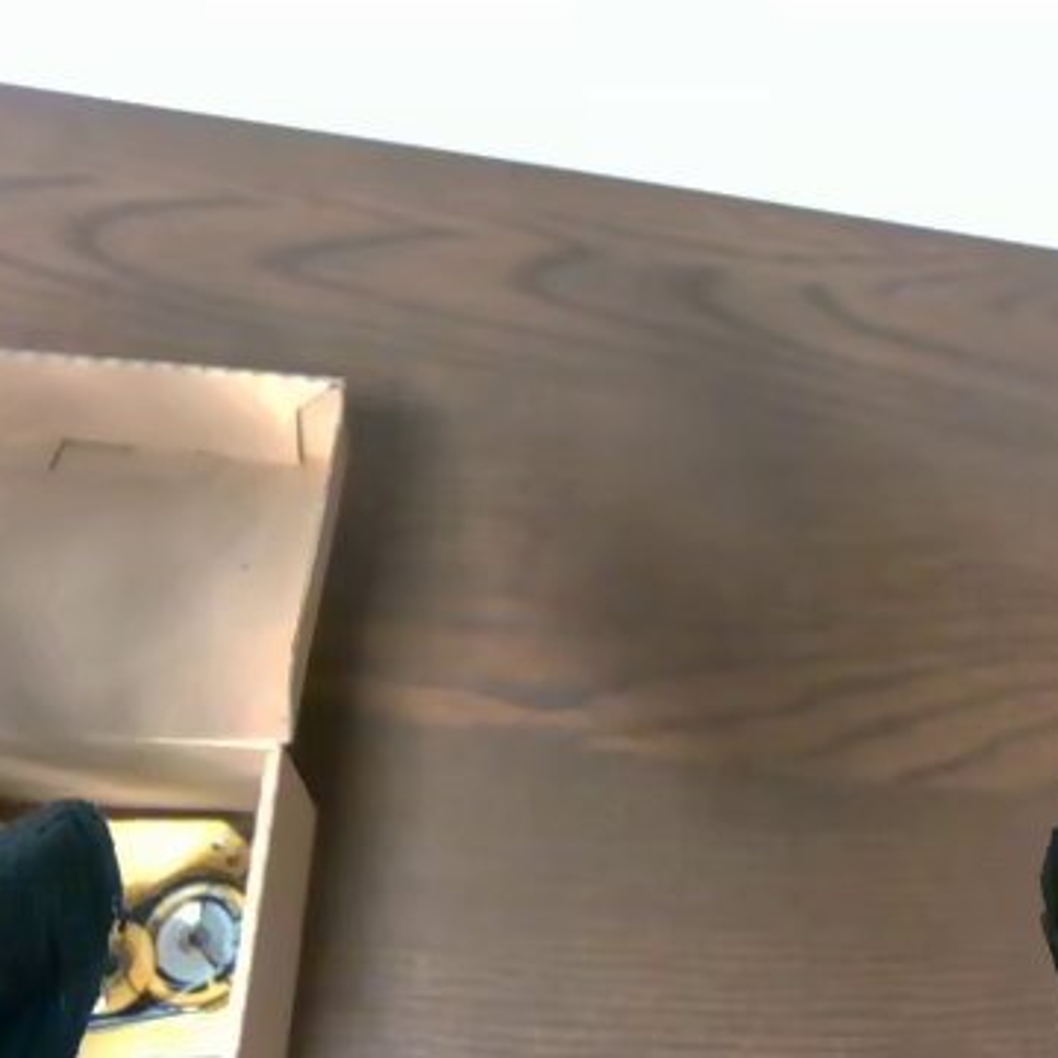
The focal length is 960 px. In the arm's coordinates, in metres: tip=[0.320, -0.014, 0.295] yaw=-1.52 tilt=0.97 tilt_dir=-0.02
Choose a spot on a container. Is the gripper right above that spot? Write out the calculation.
Container: at (54, 589)
Spot straight below the gripper: (483, 1030)
Error right in the picture ≈ -0.161 m
Error up in the picture ≈ 0.129 m
Picture right, in the arm's axes = (cos(yaw), sin(yaw)) = (cos(-1.52), sin(-1.52)) = (0.051, -0.999)
Picture up, in the arm's axes = (-sin(yaw), cos(yaw)) = (0.999, 0.051)
Move = error right * picture right + error up * picture up = -0.161 * (0.051, -0.999) + 0.129 * (0.999, 0.051) = (0.121, 0.167) m
Target = tip + move = (0.320, -0.014) + (0.121, 0.167) = (0.441, 0.153) m
Length of the move = sqrt(0.121^2 + 0.167^2) = 0.206 m
Lined up (within 0.02 m)? 0.206 >= 0.02, so no
